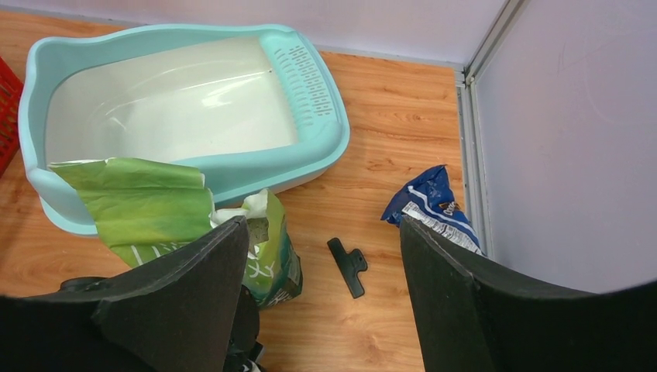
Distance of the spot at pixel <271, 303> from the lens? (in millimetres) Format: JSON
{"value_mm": 453}

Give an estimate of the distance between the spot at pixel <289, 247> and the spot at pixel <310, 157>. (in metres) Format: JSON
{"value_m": 0.145}

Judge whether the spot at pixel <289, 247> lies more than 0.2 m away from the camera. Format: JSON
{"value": true}

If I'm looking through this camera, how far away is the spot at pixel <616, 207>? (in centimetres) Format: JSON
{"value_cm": 37.0}

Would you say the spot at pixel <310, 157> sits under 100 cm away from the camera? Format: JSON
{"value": true}

